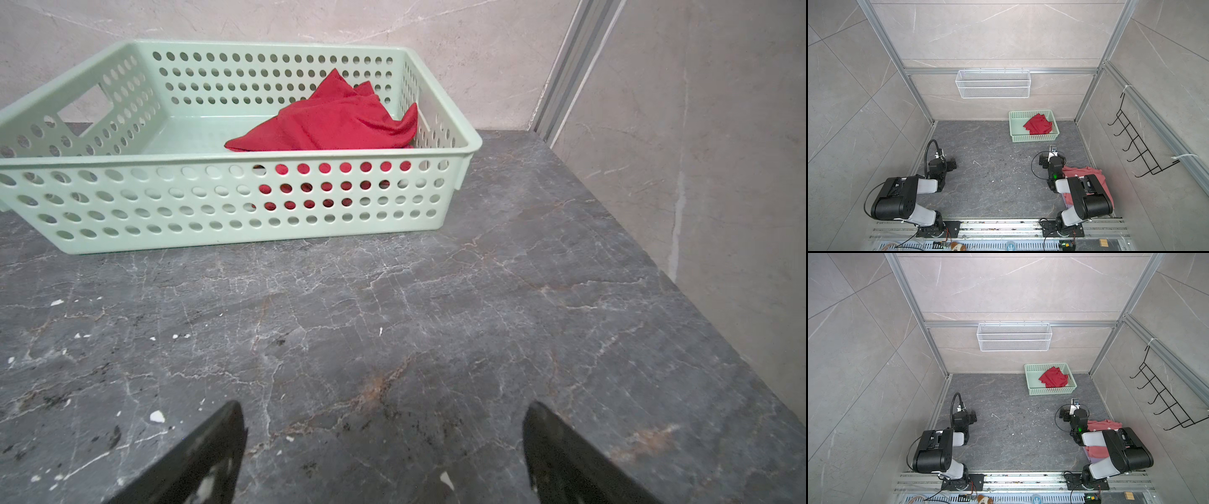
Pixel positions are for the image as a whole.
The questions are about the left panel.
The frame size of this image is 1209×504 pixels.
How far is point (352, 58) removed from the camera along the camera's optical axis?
0.35 metres

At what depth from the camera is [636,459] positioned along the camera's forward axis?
0.514ft

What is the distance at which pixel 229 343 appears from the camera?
7.29 inches

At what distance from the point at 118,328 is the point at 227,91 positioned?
0.29 meters

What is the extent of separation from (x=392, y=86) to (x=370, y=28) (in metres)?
0.07

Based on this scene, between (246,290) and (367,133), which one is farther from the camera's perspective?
(367,133)

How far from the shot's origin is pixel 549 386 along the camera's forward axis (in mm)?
179

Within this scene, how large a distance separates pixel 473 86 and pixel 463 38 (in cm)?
6.1

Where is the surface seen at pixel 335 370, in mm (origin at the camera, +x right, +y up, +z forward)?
(-32, -70, 178)

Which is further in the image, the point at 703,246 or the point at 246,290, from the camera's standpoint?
the point at 703,246

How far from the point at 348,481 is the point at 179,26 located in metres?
0.44

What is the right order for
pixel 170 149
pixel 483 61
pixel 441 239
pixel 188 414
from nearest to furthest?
pixel 188 414 → pixel 441 239 → pixel 170 149 → pixel 483 61

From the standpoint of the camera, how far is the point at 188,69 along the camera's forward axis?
340 millimetres

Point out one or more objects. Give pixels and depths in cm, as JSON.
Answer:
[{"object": "red t-shirt", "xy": [332, 120], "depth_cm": 28.8}, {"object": "mint-green perforated basket", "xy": [243, 227], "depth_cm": 22.3}]

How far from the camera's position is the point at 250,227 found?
0.735 feet

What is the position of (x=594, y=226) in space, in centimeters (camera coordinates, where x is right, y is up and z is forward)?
(20.8, 2.3, 28.5)

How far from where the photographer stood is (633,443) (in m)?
0.16

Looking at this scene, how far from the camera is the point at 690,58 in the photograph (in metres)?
0.28
